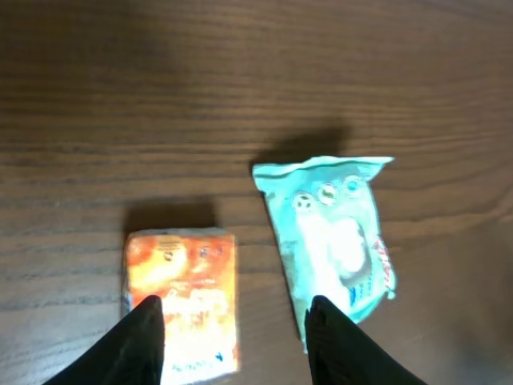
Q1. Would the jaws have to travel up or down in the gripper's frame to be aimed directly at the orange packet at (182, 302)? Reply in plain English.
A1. To aim directly at the orange packet at (182, 302), the end effector must shift, in its own frame, down.

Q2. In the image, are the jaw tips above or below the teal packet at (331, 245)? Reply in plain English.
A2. In the image, the jaw tips are below the teal packet at (331, 245).

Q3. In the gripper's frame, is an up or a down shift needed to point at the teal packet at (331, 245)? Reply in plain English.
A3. To aim directly at the teal packet at (331, 245), the end effector must shift, in its own frame, down.

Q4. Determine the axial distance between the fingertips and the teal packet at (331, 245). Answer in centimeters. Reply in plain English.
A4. The axial distance from the jaws to the teal packet at (331, 245) is 9 cm.

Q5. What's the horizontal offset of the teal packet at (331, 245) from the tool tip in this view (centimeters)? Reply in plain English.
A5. In the left-right direction, the teal packet at (331, 245) is displaced from the claw by 6 cm right.

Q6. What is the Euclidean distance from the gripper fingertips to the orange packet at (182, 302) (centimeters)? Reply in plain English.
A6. From the end effector fingertips to the orange packet at (182, 302) it is 7 cm.

